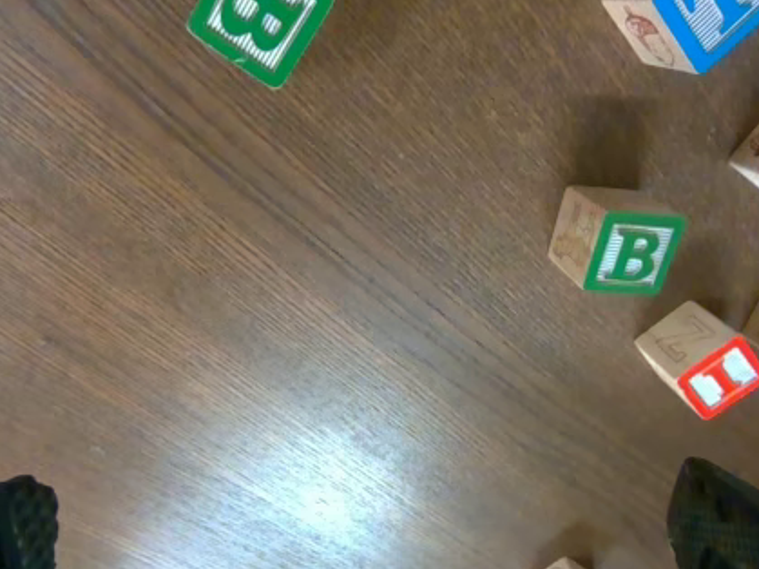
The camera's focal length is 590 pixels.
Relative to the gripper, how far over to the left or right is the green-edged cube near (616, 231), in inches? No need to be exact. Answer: right: 4
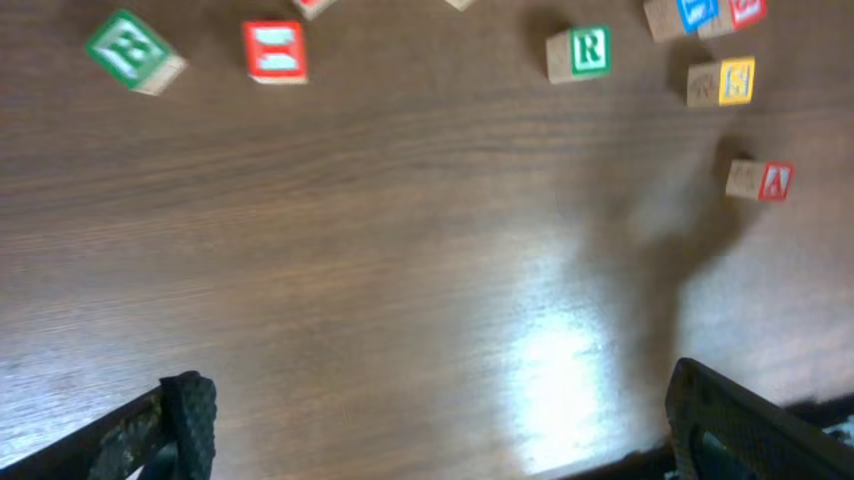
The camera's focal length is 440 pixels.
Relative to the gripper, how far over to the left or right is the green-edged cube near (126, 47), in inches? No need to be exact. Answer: left: 6
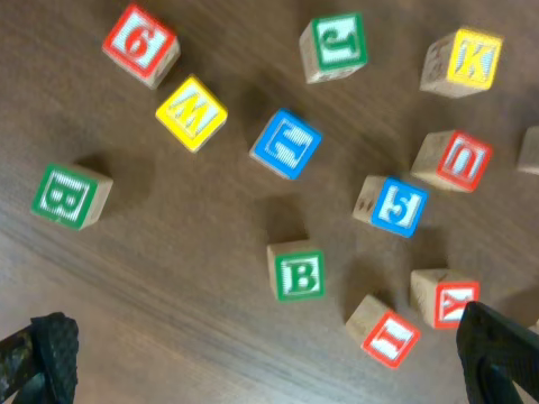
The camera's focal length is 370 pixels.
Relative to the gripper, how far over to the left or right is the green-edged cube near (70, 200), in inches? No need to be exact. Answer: left: 4
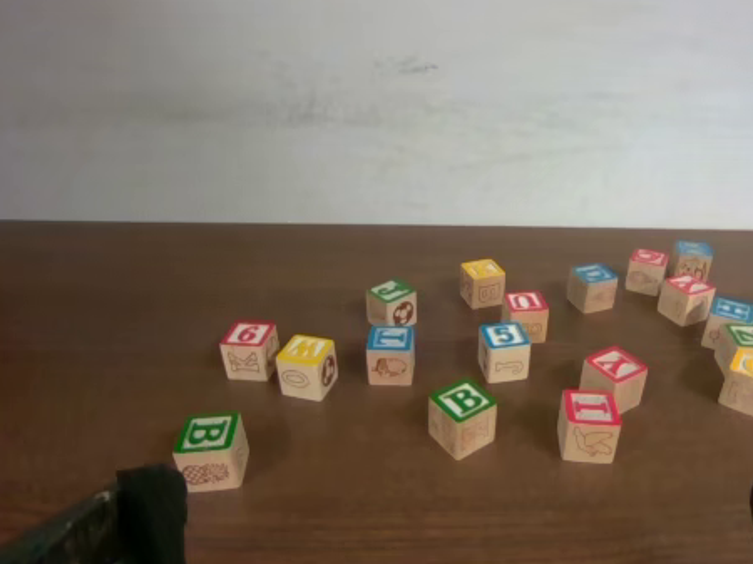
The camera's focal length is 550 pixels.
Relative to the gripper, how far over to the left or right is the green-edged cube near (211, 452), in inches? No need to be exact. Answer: left: 5
